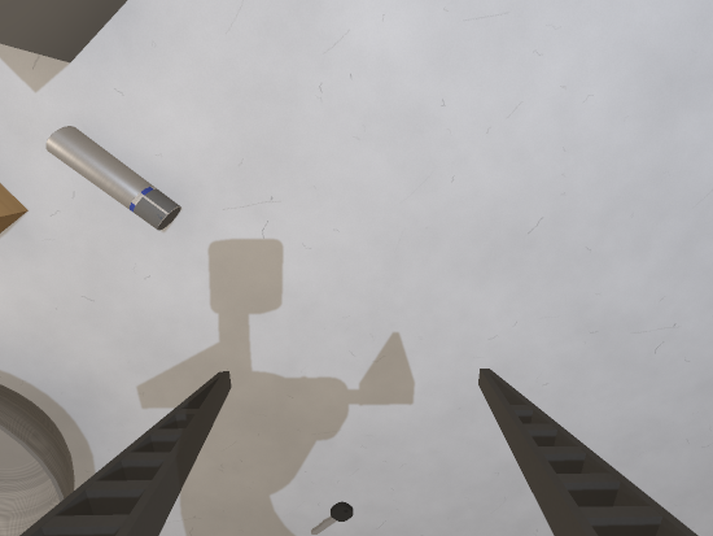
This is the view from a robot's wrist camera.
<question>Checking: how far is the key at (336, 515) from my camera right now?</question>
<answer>Somewhere near 29.3 cm.</answer>
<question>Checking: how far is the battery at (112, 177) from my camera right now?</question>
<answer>Somewhere near 17.0 cm.</answer>
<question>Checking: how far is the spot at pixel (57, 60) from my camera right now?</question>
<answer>Somewhere near 16.5 cm.</answer>
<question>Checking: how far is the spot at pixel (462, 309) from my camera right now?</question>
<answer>Somewhere near 22.4 cm.</answer>
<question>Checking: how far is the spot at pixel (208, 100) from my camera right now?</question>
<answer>Somewhere near 17.3 cm.</answer>
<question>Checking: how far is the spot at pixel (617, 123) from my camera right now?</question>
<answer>Somewhere near 18.1 cm.</answer>
